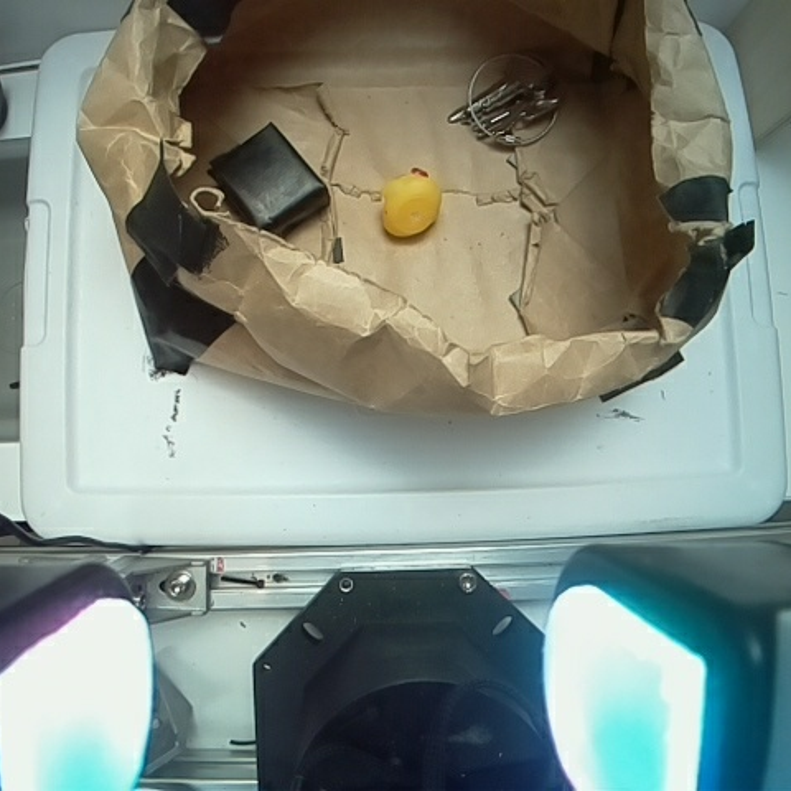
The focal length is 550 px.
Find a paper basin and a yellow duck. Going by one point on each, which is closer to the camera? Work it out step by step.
Paper basin: pixel (373, 328), depth ≈ 17.9 cm
Yellow duck: pixel (411, 203), depth ≈ 27.5 cm
Compare the depths: 17.9 < 27.5
Closer to the camera: paper basin
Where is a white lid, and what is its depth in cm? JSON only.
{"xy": [407, 462], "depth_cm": 28.4}
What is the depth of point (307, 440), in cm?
28.7
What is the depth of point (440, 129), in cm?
29.9
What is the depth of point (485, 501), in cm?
28.0
